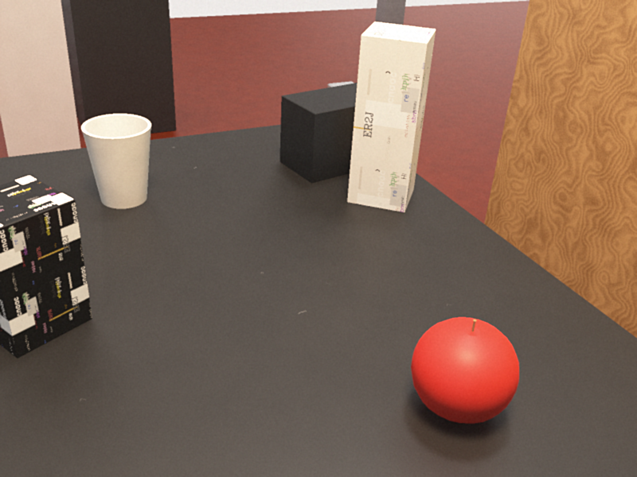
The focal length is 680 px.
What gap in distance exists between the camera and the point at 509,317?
0.648m

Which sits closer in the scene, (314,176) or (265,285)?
(265,285)

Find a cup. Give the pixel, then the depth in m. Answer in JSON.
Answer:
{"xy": [119, 157], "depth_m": 0.753}

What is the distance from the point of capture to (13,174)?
0.856 meters

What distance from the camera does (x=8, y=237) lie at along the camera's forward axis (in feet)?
1.687

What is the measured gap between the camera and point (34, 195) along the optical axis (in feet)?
1.813

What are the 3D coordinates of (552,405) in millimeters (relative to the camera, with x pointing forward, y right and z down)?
(548, 189, 136)

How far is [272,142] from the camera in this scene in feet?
3.246

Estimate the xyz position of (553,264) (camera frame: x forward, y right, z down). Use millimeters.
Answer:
(1220, 424, 47)

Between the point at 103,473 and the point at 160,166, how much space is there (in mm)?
507

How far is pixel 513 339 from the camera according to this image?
24.37 inches

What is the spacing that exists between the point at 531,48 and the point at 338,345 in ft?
2.621

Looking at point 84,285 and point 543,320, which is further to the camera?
point 543,320

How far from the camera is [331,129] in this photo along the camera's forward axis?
0.857 m

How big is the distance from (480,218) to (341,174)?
179.9 cm

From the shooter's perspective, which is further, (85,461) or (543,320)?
(543,320)

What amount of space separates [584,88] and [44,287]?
885 mm

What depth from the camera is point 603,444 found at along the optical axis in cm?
51.4

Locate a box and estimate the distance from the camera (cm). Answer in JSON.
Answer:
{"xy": [318, 132], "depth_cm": 84.7}
